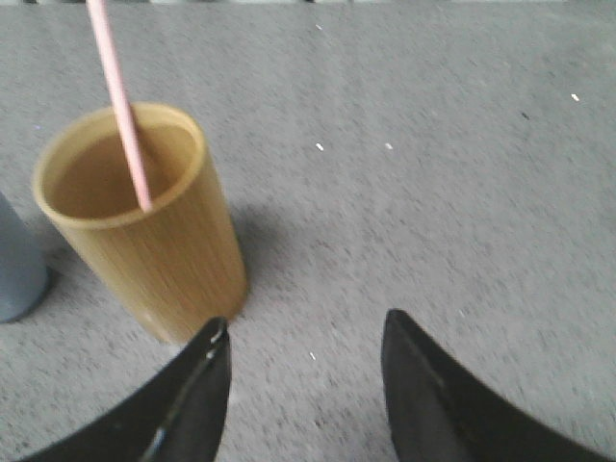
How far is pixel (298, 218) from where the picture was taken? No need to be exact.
14 inches or so.

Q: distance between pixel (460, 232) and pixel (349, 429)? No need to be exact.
6 inches or so.

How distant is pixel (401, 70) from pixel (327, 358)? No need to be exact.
That's roughly 12 inches.

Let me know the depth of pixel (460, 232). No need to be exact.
14 inches.

